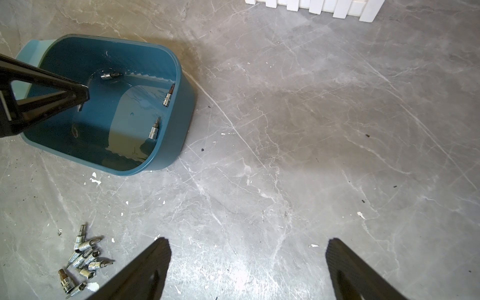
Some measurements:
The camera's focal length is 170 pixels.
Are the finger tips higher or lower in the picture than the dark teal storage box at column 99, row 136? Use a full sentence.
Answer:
The finger tips are lower in the picture.
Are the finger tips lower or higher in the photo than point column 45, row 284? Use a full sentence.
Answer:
In the photo, the finger tips appear higher than point column 45, row 284.
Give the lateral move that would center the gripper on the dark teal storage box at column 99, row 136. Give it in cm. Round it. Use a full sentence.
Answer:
In the left-right direction, the dark teal storage box at column 99, row 136 is displaced from the claw by 26 cm left.
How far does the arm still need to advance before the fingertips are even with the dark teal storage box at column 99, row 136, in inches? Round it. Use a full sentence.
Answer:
The forward distance from the fingertips along the approach axis to the dark teal storage box at column 99, row 136 is 8 in.
